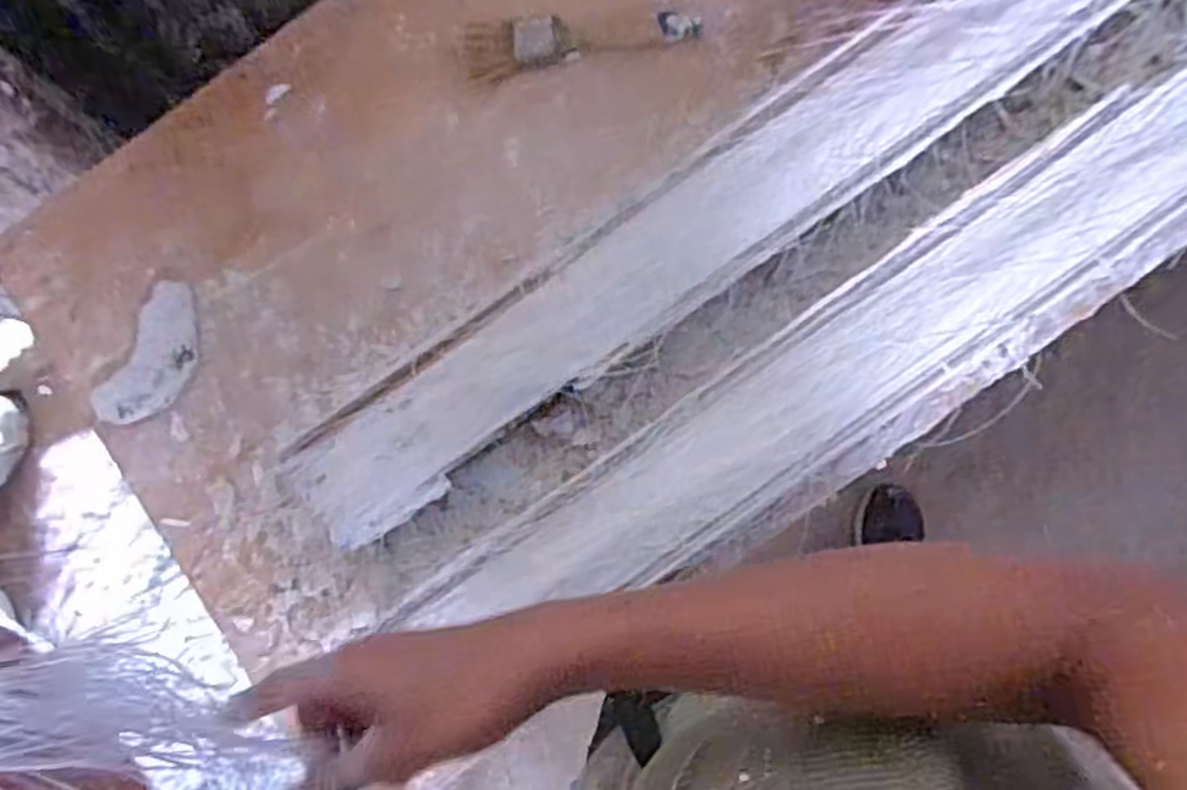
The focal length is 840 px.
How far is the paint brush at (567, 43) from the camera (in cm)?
69.7
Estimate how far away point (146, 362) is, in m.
0.704
